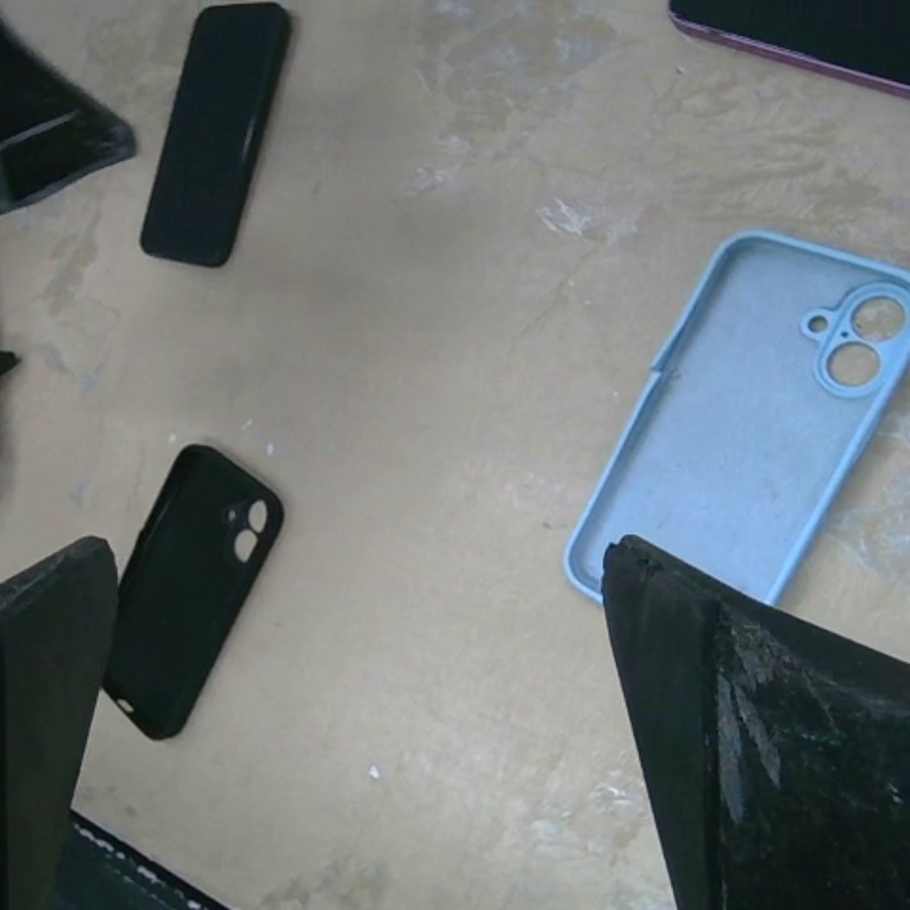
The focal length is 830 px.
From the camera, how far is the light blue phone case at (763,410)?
300 millimetres
